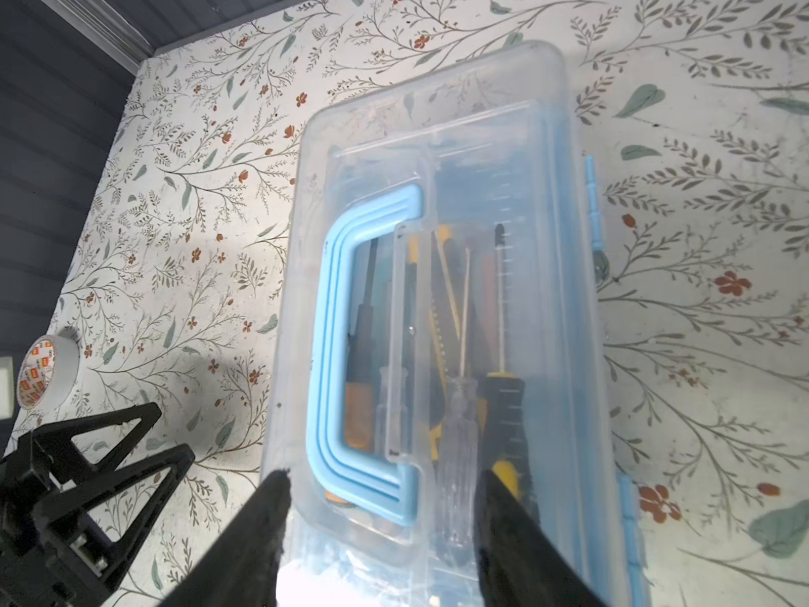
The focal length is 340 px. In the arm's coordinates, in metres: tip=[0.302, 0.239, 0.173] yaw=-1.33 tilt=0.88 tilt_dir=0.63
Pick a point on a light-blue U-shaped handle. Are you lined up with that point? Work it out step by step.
Light-blue U-shaped handle: at (371, 481)
Where the gripper would land, going straight down: (422, 471)
Gap right in the image ≈ -0.022 m
Gap up in the image ≈ -0.004 m
Image right, in the arm's axes = (cos(yaw), sin(yaw)) = (cos(-1.33), sin(-1.33)) = (0.238, -0.971)
Image up, in the arm's axes = (-sin(yaw), cos(yaw)) = (0.971, 0.238)
Move = gap right * image right + gap up * image up = -0.022 * (0.238, -0.971) + (-0.004) * (0.971, 0.238) = (-0.009, 0.020) m
Target = tip + move = (0.302, 0.239) + (-0.009, 0.020) = (0.293, 0.259) m
Length of the move = sqrt((-0.009)^2 + 0.020^2) = 0.022 m
Lined up (within 0.02 m)? 0.022 >= 0.02, so no
